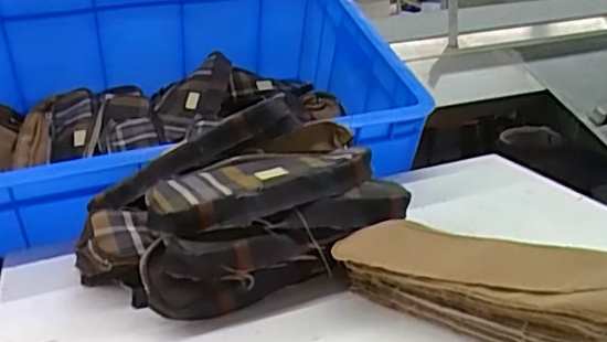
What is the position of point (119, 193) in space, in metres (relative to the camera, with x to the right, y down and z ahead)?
(-0.155, 0.019, 0.536)

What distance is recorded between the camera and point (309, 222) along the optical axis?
0.473 metres

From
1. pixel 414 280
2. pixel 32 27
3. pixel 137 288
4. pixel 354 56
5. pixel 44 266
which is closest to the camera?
pixel 414 280

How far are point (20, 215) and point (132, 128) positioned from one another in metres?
0.207

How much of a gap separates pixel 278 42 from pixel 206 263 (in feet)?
1.858

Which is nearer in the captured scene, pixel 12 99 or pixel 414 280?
pixel 414 280

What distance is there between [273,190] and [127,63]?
0.534 m

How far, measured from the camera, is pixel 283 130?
22.09 inches

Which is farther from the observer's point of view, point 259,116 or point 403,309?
point 259,116

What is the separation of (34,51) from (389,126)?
0.485 m

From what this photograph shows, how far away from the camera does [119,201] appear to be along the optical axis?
53.1 centimetres

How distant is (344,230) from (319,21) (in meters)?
0.459

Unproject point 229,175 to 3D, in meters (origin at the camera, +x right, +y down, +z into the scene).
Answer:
(-0.059, 0.004, 0.501)

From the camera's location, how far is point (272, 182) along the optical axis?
0.481 m

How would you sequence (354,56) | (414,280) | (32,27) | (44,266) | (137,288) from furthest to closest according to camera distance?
(354,56), (32,27), (44,266), (137,288), (414,280)

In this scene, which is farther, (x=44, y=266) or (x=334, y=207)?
(x=44, y=266)

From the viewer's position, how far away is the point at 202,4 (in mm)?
859

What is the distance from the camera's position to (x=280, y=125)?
0.558 m

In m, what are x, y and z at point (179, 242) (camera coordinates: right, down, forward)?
(-0.087, 0.050, 0.447)

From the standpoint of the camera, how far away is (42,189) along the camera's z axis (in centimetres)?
56.5

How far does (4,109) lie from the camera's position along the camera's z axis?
0.825 meters

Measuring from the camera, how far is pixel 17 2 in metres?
0.764

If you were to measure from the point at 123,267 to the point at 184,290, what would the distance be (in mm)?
73
